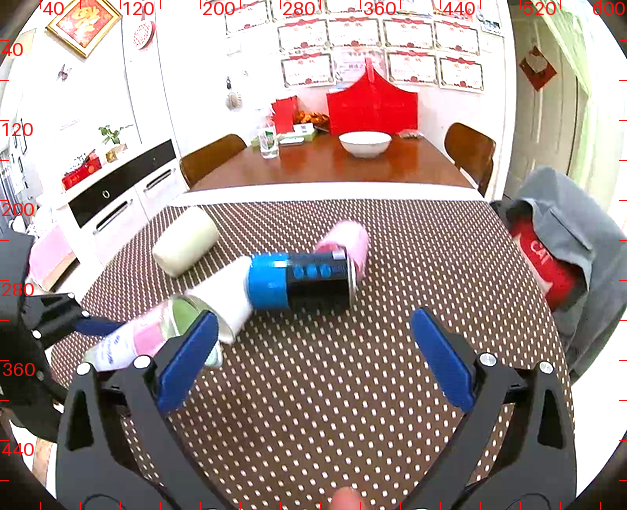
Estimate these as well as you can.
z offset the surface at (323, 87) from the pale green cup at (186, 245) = 739mm.
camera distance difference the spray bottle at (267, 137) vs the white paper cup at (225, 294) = 563mm.
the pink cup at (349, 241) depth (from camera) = 291mm.
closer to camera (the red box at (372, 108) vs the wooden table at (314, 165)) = The wooden table.
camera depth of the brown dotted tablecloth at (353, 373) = 213mm.
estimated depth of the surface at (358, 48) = 920mm.
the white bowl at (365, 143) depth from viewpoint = 678mm.
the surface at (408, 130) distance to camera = 953mm.
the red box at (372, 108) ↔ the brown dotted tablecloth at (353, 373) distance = 1054mm.
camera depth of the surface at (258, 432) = 169mm.
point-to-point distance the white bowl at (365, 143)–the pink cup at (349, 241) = 500mm.
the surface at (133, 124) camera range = 1261mm.
